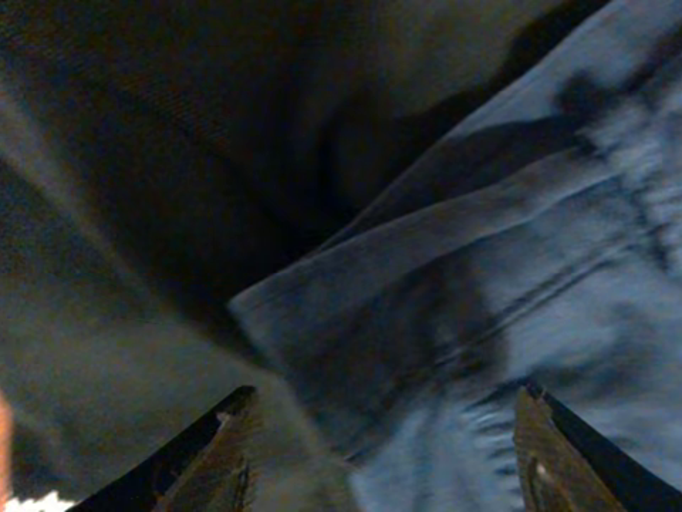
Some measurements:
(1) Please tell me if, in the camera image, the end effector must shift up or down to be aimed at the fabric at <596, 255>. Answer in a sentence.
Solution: In the gripper's camera frame, the direction toward the fabric at <596, 255> is up.
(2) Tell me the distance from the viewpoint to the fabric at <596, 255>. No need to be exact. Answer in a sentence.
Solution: The picture puts the fabric at <596, 255> at a depth of 0.11 m.
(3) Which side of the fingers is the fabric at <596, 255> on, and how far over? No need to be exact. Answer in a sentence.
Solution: I need to move sideways to line up with the fabric at <596, 255>, and the move is 0.05 m right.
